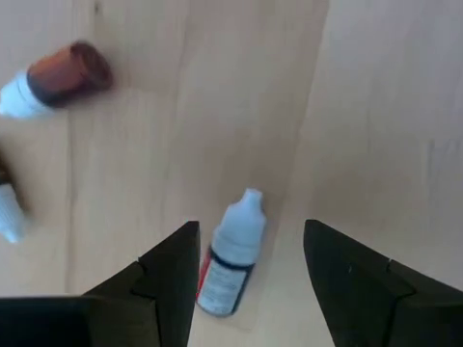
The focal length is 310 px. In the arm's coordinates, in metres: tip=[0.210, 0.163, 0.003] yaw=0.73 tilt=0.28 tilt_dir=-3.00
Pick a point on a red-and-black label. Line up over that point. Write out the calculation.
Red-and-black label: at (229, 262)
Going straight down, the gripper lands at: (250, 230)
Gap right in the image ≈ -0.008 m
Gap up in the image ≈ -0.012 m
Image right, in the arm's axes = (cos(yaw), sin(yaw)) = (cos(0.73), sin(0.73)) = (0.745, 0.667)
Image up, in the arm's axes = (-sin(yaw), cos(yaw)) = (-0.667, 0.745)
Move = gap right · image right + gap up · image up = -0.008 · (0.745, 0.667) + (-0.012) · (-0.667, 0.745) = (0.002, -0.014) m
Goal = tip + move = (0.210, 0.163) + (0.002, -0.014) = (0.212, 0.149) m
Length of the move = √(0.002² + (-0.014)²) = 0.014 m
Lined up before moving (within 0.02 m)? 0.014 < 0.02, so yes
